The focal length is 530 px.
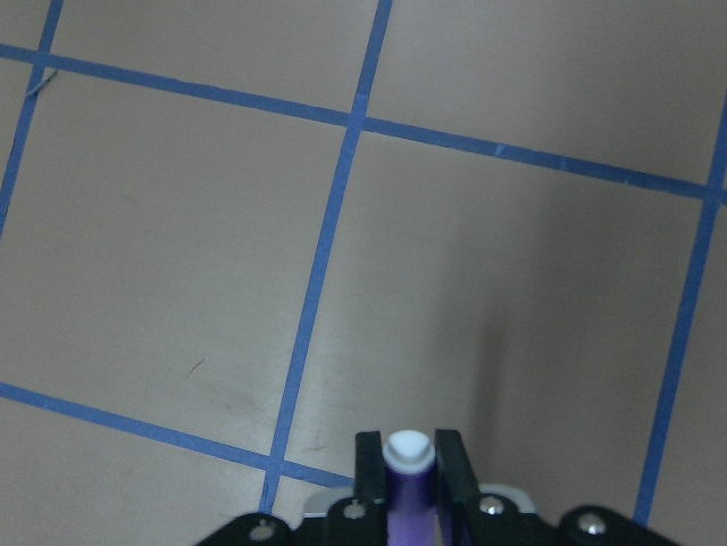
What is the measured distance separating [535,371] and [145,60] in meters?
0.351

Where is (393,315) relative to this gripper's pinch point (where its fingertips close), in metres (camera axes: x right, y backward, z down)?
(0.006, -0.197, -0.030)

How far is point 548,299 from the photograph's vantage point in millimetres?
348

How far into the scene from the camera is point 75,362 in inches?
14.82

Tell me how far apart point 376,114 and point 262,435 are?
0.769ft

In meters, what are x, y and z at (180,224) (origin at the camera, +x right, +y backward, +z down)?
(-0.133, -0.374, -0.036)

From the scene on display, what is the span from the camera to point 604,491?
1.113 ft

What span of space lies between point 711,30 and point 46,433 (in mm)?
536

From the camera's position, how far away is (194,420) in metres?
0.366

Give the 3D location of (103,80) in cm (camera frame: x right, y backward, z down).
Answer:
(-19.2, -38.5, -14.3)

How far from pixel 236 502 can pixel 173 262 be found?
17.2 cm

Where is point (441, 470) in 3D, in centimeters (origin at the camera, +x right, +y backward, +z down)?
(1.9, -13.2, 4.9)

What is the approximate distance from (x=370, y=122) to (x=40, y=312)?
27.4 cm

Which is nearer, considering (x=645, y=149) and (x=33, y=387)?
(x=645, y=149)

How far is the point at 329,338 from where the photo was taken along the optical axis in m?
0.361

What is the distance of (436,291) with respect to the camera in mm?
355

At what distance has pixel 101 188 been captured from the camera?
0.381m

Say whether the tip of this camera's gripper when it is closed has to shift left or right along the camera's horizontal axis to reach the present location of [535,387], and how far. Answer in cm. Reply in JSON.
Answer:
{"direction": "right", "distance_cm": 9.9}

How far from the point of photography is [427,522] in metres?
0.109

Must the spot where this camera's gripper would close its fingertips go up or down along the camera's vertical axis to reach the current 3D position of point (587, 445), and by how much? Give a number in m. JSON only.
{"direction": "down", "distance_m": 0.053}

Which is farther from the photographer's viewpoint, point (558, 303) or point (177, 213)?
point (177, 213)

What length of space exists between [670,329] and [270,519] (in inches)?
12.52

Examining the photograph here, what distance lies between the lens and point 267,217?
0.369 meters

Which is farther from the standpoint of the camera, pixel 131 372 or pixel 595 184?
pixel 131 372

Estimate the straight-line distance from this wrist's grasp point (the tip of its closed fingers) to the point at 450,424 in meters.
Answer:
0.199
